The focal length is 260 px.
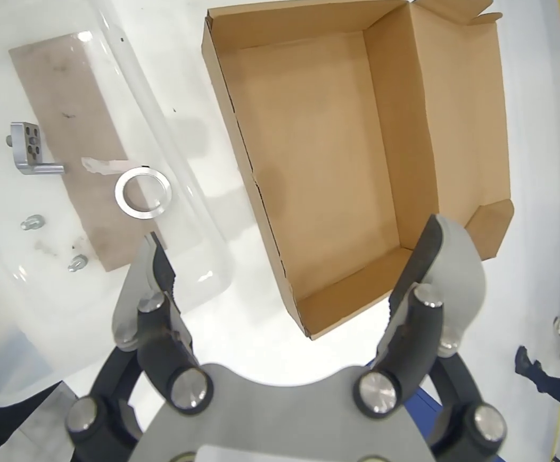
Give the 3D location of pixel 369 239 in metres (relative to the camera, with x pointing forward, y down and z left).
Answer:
(0.369, 0.010, -0.133)

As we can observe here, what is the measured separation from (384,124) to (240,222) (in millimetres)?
228

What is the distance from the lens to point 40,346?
0.801ft

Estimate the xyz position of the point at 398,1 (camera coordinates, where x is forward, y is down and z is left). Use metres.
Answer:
(0.239, -0.238, -0.124)

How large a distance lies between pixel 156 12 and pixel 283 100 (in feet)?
0.487

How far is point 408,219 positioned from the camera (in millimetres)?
363

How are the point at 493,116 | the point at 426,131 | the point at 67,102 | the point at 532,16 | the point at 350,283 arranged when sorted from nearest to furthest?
the point at 67,102 → the point at 426,131 → the point at 350,283 → the point at 493,116 → the point at 532,16

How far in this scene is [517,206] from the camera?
1.783 m

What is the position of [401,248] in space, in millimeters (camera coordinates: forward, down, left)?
(391, 25, -190)

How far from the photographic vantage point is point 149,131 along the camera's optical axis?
0.789 ft

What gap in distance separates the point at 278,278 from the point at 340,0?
0.286 metres

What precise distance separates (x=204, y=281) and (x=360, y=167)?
24.5 cm

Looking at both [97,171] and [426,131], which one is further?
[426,131]

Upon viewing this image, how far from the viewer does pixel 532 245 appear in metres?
1.972

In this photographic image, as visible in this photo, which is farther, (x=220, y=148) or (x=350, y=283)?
(x=350, y=283)

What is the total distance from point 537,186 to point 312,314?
2513mm

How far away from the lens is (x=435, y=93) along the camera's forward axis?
288 mm

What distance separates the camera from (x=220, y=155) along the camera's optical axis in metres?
0.270

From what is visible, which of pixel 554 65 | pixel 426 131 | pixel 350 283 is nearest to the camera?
pixel 426 131

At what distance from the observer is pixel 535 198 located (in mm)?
1867

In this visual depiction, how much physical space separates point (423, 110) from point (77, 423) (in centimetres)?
36.6

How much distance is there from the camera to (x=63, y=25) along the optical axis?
0.635ft

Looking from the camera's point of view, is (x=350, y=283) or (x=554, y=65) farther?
(x=554, y=65)
